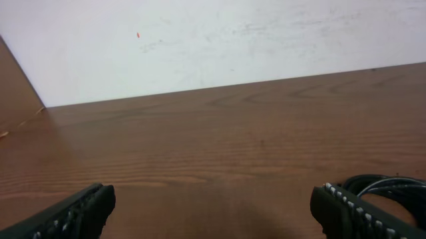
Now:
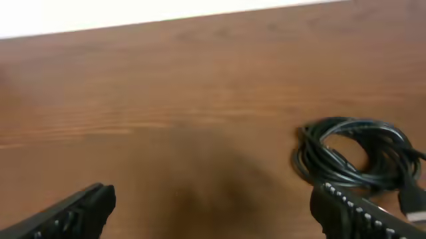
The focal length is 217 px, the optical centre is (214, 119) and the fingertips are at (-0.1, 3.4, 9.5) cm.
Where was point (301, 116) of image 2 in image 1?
[332, 174]
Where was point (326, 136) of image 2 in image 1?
[362, 194]
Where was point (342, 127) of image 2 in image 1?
[379, 186]
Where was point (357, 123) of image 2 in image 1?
[395, 181]
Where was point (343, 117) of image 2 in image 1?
[378, 175]
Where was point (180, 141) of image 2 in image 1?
[208, 195]
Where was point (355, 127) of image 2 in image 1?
[393, 185]
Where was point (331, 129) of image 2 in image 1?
[367, 186]
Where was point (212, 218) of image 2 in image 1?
out of view
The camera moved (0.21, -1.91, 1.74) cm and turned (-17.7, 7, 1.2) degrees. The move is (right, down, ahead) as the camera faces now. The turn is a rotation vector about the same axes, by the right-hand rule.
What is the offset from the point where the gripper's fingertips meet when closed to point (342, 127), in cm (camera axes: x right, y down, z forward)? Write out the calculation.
Same point in image 1: (379, 186)
Lens distortion: small
With the camera's turn undone = (379, 186) rotated by (17.7, -7, -1.2) degrees = (336, 112)
Disparity in y = 112 − 127 = -15 px
Pixels from centre = 112 − 119 = -7 px
Depth = (focal length × move down − pixels from centre × move ahead) / disparity = (217 × (-1.91) − (-7) × 1.74) / (-15) = (-414.47 − (-12.18)) / (-15) = -402.29 / (-15) = 26.8 cm
Right of the camera = (x − centre x) × depth / focal length = (342 − 214) × 26.8 / 217 = 15.8 cm
Down from the camera = (y − centre y) × depth / focal length = (127 − 119) × 26.8 / 217 = 1.0 cm
From the fingertips = (right, down, depth) − fingertips = (15.8, 1.0, 26.8) − (-0.1, 3.4, 9.5) = (15.9, -2.4, 17.3) cm
Is that point where the fingertips would close? no
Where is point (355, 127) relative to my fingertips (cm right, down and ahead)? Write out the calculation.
Same point in image 1: (393, 185)
Lens distortion: small, but the point shifts too little to triangulate reliably
Estimated depth ≈ 26.7 cm
Right of the camera ≈ 17.5 cm
Down from the camera ≈ 0.9 cm
From the fingertips = (right, down, depth) − fingertips = (17.5, 0.9, 26.7) − (-0.1, 3.4, 9.5) = (17.6, -2.5, 17.2) cm
Is that point where the fingertips would close? no
